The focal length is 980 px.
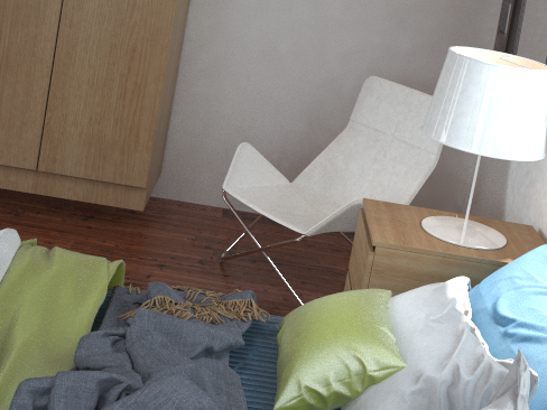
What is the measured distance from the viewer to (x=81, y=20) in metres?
3.85

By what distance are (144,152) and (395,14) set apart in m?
1.32

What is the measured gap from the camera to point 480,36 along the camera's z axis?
4.43 meters

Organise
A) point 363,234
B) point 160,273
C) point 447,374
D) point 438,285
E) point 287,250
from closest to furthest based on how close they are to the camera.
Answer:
point 447,374 → point 438,285 → point 363,234 → point 160,273 → point 287,250

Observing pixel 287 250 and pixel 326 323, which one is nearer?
pixel 326 323

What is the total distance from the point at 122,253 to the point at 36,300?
1.41 metres

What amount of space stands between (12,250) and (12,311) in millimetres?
320

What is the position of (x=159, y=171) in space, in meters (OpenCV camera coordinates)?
(-0.51, -0.16, 4.54)

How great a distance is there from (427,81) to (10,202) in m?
1.91

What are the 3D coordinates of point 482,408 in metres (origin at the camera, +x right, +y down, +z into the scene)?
(0.45, 0.43, 2.19)

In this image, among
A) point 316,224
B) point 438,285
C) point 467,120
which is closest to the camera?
point 438,285

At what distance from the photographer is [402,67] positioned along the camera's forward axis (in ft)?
14.7

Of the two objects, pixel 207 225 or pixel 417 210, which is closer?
pixel 417 210

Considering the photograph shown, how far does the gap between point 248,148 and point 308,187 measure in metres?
0.33

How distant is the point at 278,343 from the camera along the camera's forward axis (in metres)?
2.63

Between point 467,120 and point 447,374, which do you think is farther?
point 467,120

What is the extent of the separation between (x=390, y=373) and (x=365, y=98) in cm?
200

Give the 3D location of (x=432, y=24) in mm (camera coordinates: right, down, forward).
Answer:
(729, -824, 4412)

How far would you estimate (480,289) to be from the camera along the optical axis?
9.15 ft

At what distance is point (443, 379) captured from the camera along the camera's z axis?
2.23 metres

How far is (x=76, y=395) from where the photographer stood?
198cm

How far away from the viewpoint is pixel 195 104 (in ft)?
14.9

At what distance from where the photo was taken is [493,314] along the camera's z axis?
2619 mm
